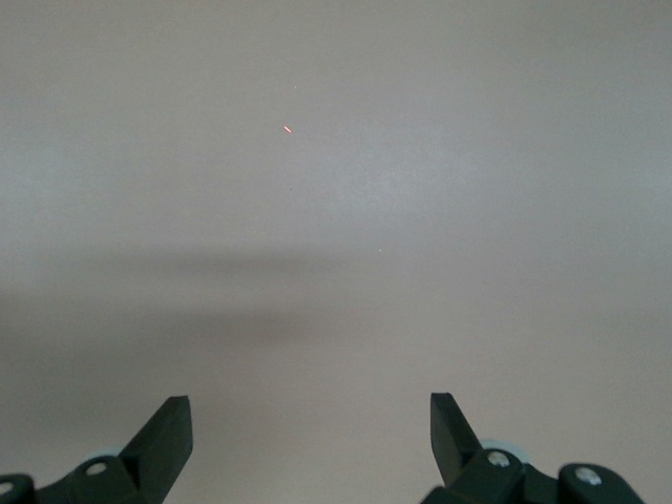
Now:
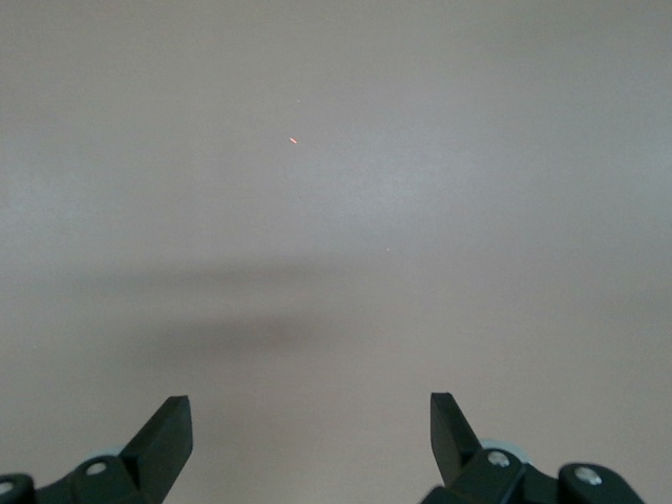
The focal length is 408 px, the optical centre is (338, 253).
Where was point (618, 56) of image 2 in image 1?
[634, 61]
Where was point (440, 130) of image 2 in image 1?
[443, 128]
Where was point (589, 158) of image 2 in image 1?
[596, 167]
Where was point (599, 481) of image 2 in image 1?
on the gripper
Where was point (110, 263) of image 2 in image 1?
[86, 248]
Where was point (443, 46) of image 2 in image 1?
[451, 40]
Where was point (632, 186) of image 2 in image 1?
[639, 199]
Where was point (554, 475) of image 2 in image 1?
on the gripper
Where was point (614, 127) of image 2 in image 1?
[624, 136]
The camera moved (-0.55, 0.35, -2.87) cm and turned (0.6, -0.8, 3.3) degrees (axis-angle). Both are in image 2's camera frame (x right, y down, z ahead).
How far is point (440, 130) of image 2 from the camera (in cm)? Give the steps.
Same point in image 1: (443, 128)
Lens distortion: small
With the camera's turn undone = (443, 128) rotated by (-0.6, 0.8, -3.3) degrees = (441, 126)
Disparity in y = 126 - 130 = -4 px, too small to triangulate
Depth: about 55.2 cm
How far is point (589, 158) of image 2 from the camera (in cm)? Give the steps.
Same point in image 1: (596, 167)
Lens distortion: small
With the camera's turn undone = (596, 167) rotated by (-0.6, 0.8, -3.3) degrees = (598, 156)
Disparity in x = 598 - 589 = 9 px, too small to triangulate
Depth: about 56.1 cm
